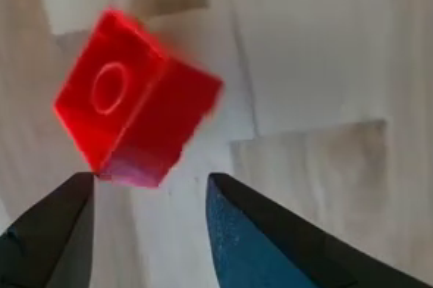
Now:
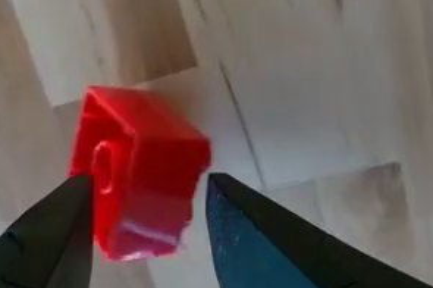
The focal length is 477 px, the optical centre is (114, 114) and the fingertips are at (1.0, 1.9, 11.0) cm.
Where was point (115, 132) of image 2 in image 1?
[129, 53]
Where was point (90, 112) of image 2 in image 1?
[101, 36]
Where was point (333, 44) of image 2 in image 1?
[341, 0]
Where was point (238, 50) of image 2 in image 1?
out of view
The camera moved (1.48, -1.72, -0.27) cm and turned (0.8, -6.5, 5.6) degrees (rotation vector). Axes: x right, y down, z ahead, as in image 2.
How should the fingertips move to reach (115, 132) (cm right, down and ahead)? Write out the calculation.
In image 1: (129, 53)
Lens distortion: small
Corrected for the turn = (129, 53) rotated by (-0.8, 6.5, -5.6) degrees = (178, 55)
Shift in y = 55 - 132 = -77 px
Pixels from centre = 55 - 114 = -59 px
Depth = (focal length * move down - pixels from centre * move ahead) / shift = (477 * (-1.72) - (-59) * (-0.27)) / (-77) = (-820.44 - 15.93) / (-77) = -836.37 / (-77) = 10.9 cm
Right of the camera = (x - centre x) * depth / focal length = (115 - 114) * 10.9 / 477 = 0.0 cm
Down from the camera = (y - centre y) * depth / focal length = (132 - 114) * 10.9 / 477 = 0.4 cm
Offset = (right, down, depth) - fingertips = (0.0, 0.4, 10.9) - (1.0, 1.9, 11.0) = (-1.0, -1.5, -0.1) cm
Between the fingers? maybe
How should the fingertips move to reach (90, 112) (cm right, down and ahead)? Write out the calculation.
In image 1: (101, 36)
Lens distortion: small
Corrected for the turn = (101, 36) rotated by (-0.8, 6.5, -5.6) degrees = (148, 42)
Shift in y = 42 - 112 = -70 px
Pixels from centre = 42 - 114 = -72 px
Depth = (focal length * move down - pixels from centre * move ahead) / shift = (477 * (-1.72) - (-72) * (-0.27)) / (-70) = (-820.44 - 19.44) / (-70) = -839.88 / (-70) = 12.0 cm
Right of the camera = (x - centre x) * depth / focal length = (90 - 114) * 12.0 / 477 = -0.6 cm
Down from the camera = (y - centre y) * depth / focal length = (112 - 114) * 12.0 / 477 = -0.1 cm
Offset = (right, down, depth) - fingertips = (-0.6, -0.1, 12.0) - (1.0, 1.9, 11.0) = (-1.6, -2.0, 1.0) cm
Between the fingers? no
